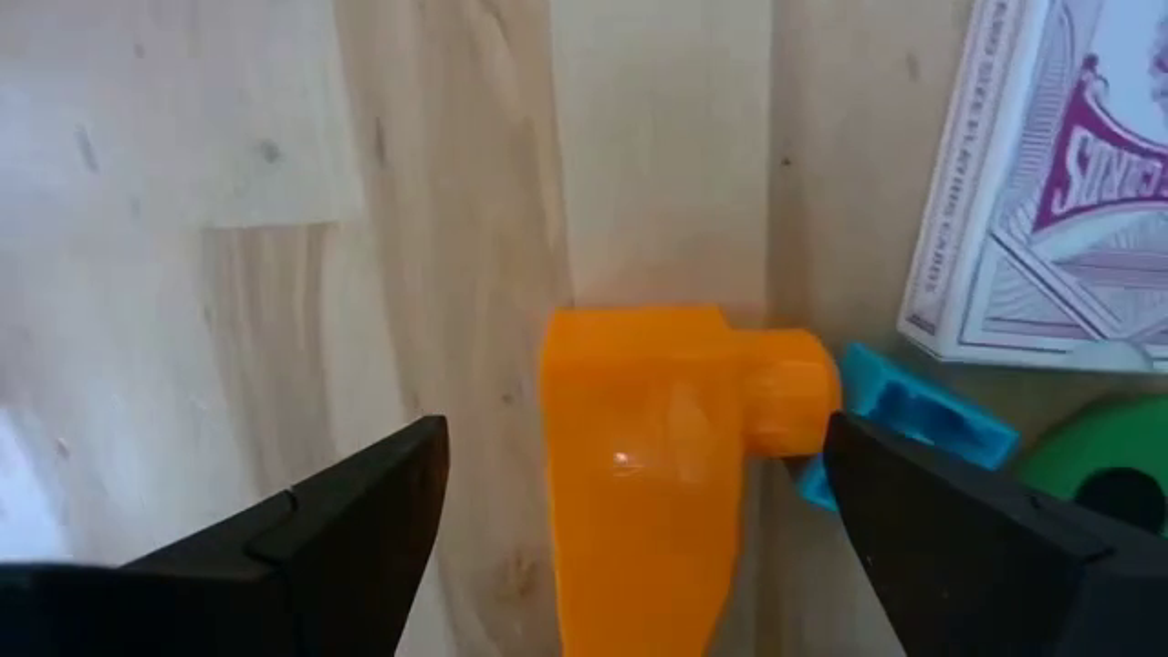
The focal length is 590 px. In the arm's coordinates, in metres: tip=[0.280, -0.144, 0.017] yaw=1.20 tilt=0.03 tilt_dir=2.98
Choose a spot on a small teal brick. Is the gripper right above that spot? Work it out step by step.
Small teal brick: pixel (889, 398)
Spot straight below the gripper: (643, 436)
Error right in the picture ≈ 0.051 m
Error up in the picture ≈ 0.002 m
Picture right, in the arm's axes = (cos(yaw), sin(yaw)) = (cos(1.20), sin(1.20)) = (0.362, 0.932)
Picture up, in the arm's axes = (-sin(yaw), cos(yaw)) = (-0.932, 0.362)
Move = error right × picture right + error up × picture up = 0.051 × (0.362, 0.932) + 0.002 × (-0.932, 0.362) = (0.017, 0.048) m
Target = tip + move = (0.280, -0.144) + (0.017, 0.048) = (0.297, -0.096) m
Distance to move = √(0.017² + 0.048²) = 0.051 m
Lined up (within 0.02 m)? 0.051 ≥ 0.02, so no
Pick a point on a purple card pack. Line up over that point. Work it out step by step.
Purple card pack: pixel (1035, 292)
Spot straight below the gripper: (643, 436)
Error right in the picture ≈ 0.075 m
Error up in the picture ≈ 0.024 m
Picture right, in the arm's axes = (cos(yaw), sin(yaw)) = (cos(1.20), sin(1.20)) = (0.362, 0.932)
Picture up, in the arm's axes = (-sin(yaw), cos(yaw)) = (-0.932, 0.362)
Move = error right × picture right + error up × picture up = 0.075 × (0.362, 0.932) + 0.024 × (-0.932, 0.362) = (0.005, 0.079) m
Target = tip + move = (0.280, -0.144) + (0.005, 0.079) = (0.285, -0.065) m
Distance to move = √(0.005² + 0.079²) = 0.079 m
Already lined up (within 0.02 m)? 0.079 ≥ 0.02, so no
